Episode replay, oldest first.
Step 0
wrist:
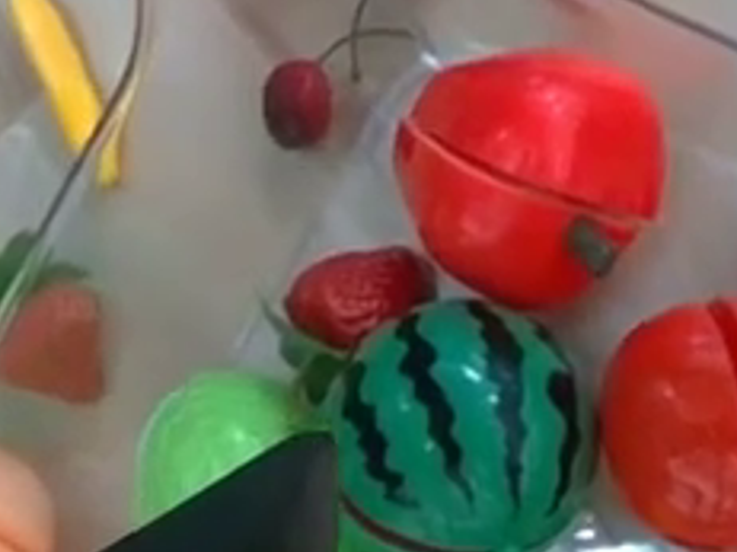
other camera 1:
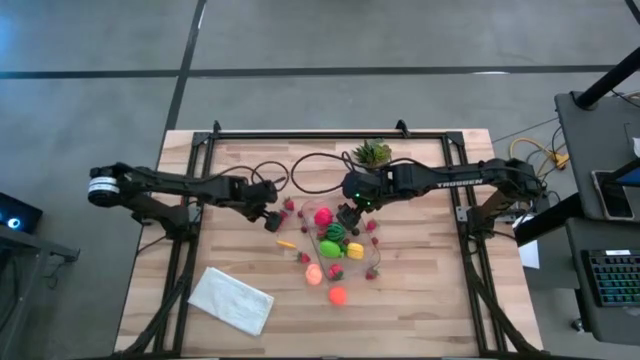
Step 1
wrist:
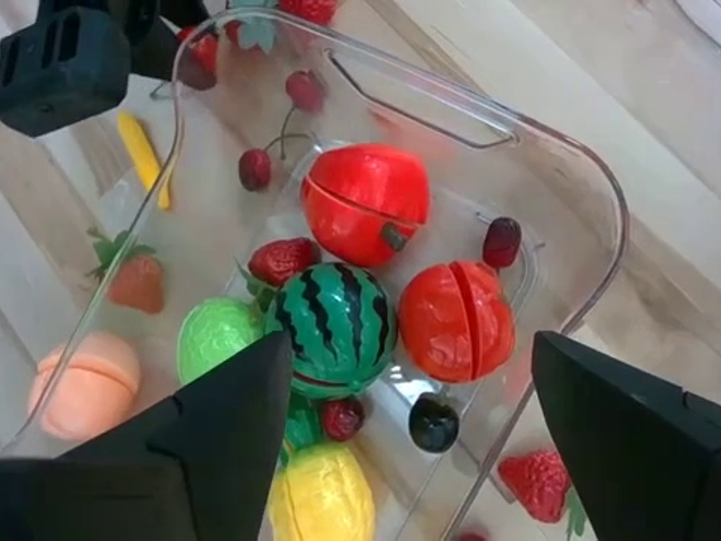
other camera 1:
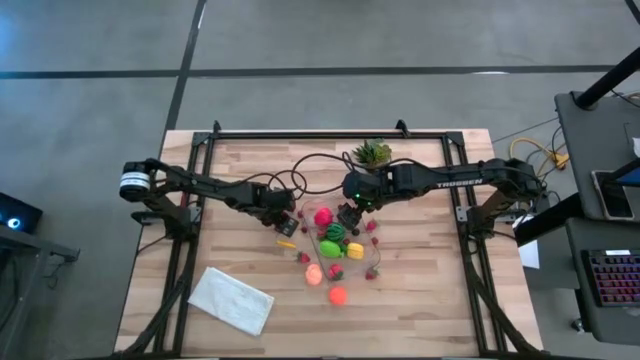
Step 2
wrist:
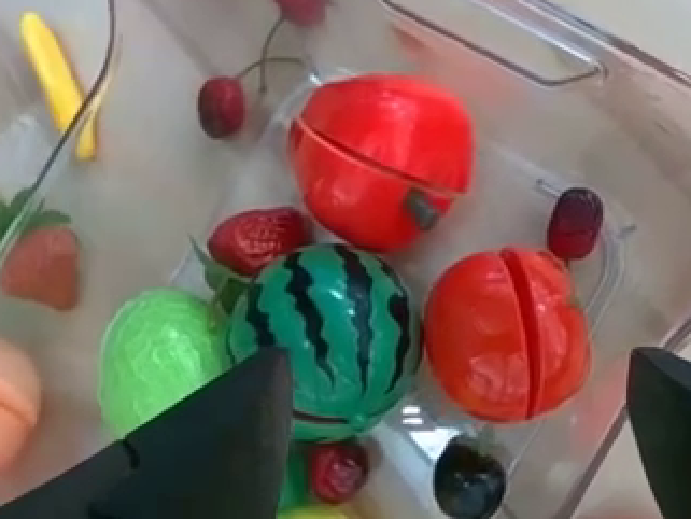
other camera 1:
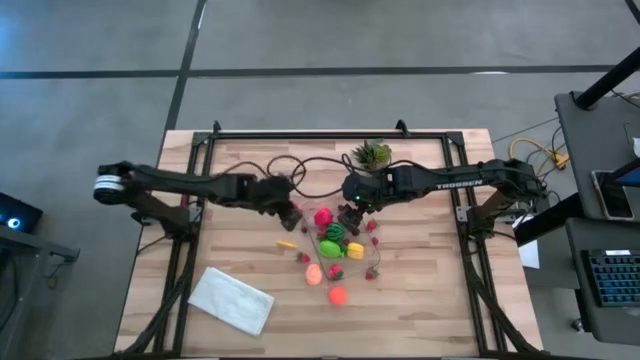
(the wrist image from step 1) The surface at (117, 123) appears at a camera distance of 31 cm.
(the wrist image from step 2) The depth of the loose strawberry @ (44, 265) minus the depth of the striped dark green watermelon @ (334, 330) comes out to 7 cm.
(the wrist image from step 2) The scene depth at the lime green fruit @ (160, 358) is 23 cm.
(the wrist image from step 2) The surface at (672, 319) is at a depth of 24 cm.
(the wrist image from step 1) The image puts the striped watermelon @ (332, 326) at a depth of 21 cm.
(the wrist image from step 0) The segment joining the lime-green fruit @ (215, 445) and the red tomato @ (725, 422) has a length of 11 cm.
